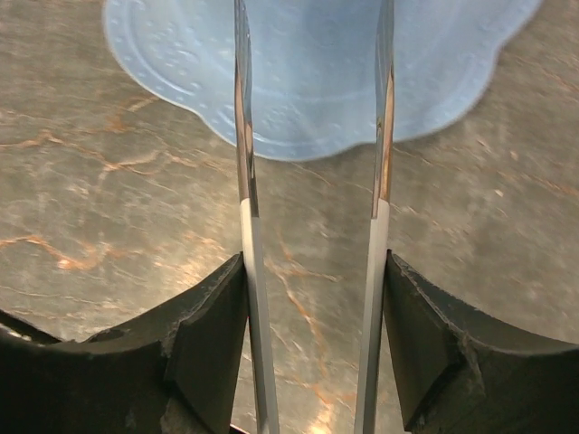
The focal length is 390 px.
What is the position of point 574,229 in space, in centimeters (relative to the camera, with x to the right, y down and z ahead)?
(16.7, 0.7, 21.4)

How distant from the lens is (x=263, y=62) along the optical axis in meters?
0.237

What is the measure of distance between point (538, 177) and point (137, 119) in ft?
0.807

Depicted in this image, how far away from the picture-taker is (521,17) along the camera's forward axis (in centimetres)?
20.5

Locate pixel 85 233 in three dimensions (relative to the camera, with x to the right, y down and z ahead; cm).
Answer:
(-12.6, 1.0, 25.2)

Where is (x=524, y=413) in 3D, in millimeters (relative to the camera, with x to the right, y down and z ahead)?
(32, 27, 51)

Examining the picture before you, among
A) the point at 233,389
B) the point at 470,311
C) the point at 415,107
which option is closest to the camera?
the point at 470,311

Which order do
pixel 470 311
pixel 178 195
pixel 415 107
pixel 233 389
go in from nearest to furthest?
pixel 470 311, pixel 233 389, pixel 415 107, pixel 178 195

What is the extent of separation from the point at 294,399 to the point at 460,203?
0.497ft

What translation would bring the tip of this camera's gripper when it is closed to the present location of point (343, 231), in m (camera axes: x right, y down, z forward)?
(0.022, -0.009, 0.082)

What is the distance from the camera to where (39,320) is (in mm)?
253

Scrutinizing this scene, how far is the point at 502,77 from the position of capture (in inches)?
8.80

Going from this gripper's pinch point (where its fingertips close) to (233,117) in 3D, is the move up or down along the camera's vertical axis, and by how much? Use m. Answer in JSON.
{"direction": "up", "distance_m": 0.074}

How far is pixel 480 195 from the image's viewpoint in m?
0.222

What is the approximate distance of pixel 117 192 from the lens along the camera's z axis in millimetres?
251

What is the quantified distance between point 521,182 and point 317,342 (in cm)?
15.3

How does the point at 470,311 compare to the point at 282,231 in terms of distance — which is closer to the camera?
the point at 470,311

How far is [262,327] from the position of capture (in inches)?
5.27

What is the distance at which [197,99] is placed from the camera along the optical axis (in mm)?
229

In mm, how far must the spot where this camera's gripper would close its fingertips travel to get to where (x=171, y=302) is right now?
63

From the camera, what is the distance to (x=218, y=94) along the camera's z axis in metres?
0.232

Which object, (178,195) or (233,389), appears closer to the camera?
(233,389)

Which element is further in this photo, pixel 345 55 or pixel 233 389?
pixel 345 55

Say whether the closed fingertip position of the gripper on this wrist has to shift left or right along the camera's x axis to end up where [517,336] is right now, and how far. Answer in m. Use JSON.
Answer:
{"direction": "right", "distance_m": 0.032}

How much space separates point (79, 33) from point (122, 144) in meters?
0.078

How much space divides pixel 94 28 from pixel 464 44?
229mm
